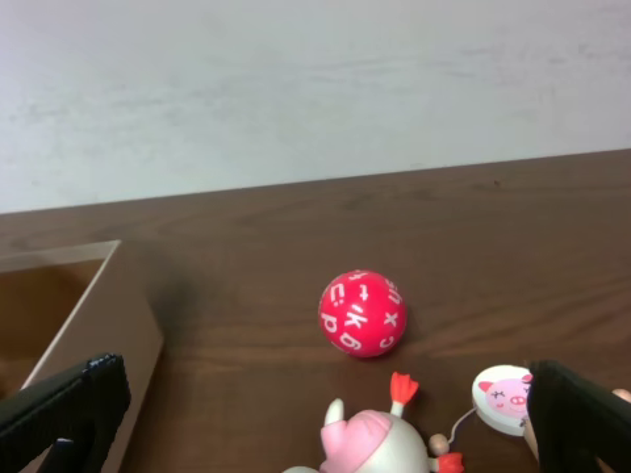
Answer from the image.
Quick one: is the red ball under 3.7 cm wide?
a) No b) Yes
a) No

